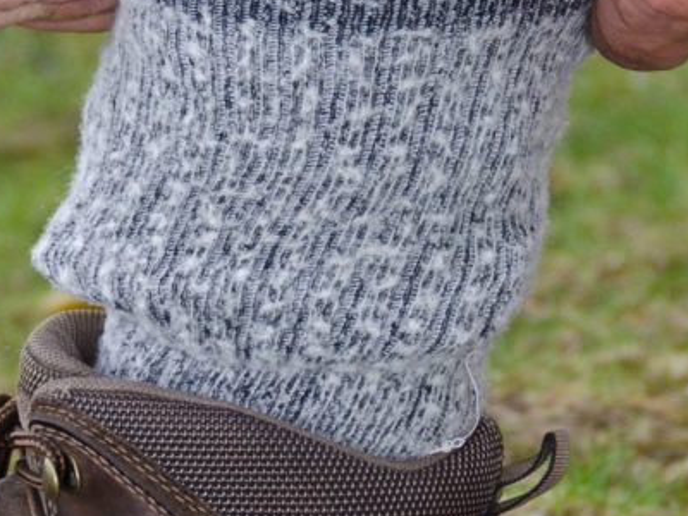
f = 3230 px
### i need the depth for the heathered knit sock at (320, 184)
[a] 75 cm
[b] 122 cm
a

